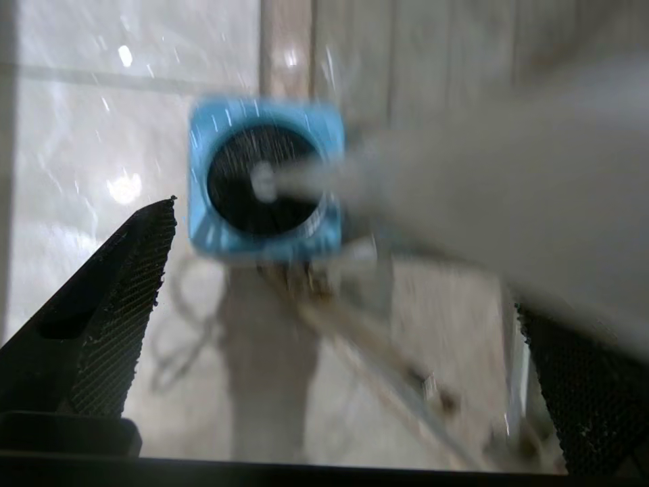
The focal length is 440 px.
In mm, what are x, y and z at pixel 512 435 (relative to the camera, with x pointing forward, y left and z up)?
(549, -231, -237)

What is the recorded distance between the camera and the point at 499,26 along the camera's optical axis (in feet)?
1.649

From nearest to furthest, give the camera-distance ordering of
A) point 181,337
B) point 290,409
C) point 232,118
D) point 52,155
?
point 232,118 → point 52,155 → point 181,337 → point 290,409

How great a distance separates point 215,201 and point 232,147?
0.036 metres

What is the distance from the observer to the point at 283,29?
1.311 ft

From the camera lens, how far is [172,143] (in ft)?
1.376

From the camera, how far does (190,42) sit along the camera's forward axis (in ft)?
1.369

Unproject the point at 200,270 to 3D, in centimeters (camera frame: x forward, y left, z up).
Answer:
(44.0, 12.9, -2.7)

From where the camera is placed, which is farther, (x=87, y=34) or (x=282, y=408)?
(x=282, y=408)

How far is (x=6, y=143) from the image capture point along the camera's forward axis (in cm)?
37.2

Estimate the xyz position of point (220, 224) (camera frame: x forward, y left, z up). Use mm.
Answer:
(276, 67, 13)

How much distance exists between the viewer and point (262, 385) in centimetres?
47.5

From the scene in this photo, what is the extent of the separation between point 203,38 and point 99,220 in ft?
0.678

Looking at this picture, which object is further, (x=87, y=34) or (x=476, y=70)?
(x=476, y=70)

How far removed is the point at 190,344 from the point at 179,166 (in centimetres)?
18.3

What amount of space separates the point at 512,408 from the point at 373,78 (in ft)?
1.418

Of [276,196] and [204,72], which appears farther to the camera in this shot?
[204,72]

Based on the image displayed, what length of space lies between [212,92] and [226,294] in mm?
207

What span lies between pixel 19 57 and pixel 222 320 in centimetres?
31.2

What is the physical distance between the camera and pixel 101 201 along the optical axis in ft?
1.321

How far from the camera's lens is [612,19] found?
55.4 cm

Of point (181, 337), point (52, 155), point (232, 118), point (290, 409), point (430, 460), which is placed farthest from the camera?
point (430, 460)

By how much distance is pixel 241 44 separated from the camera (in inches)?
17.06
